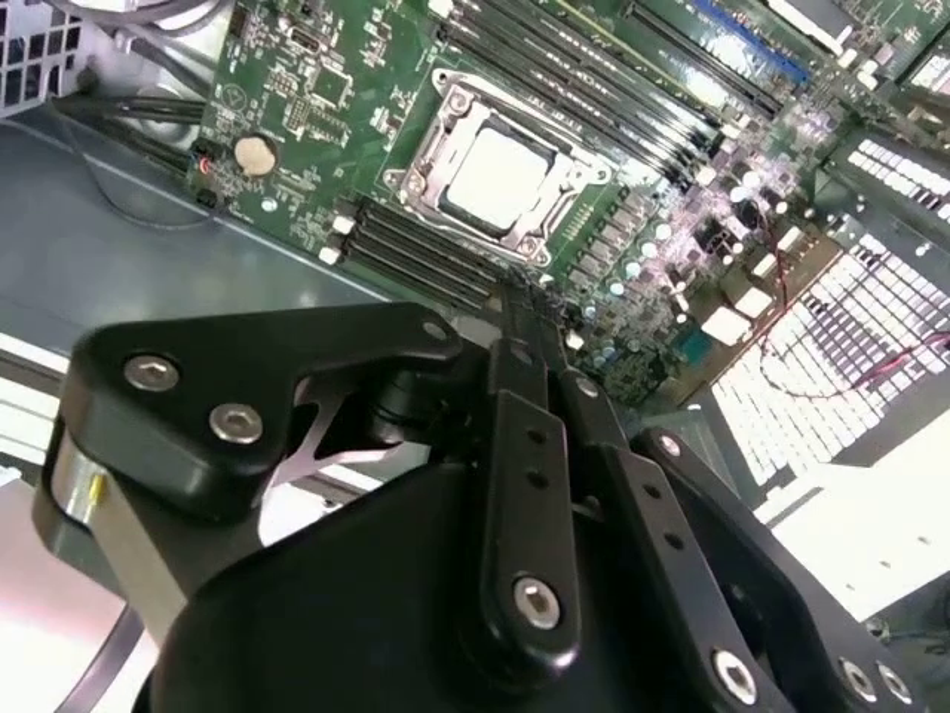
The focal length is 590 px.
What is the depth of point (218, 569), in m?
0.065
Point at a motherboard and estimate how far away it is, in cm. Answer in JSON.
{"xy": [615, 152], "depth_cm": 29.8}
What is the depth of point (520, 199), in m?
0.306
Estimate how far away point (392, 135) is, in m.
0.296
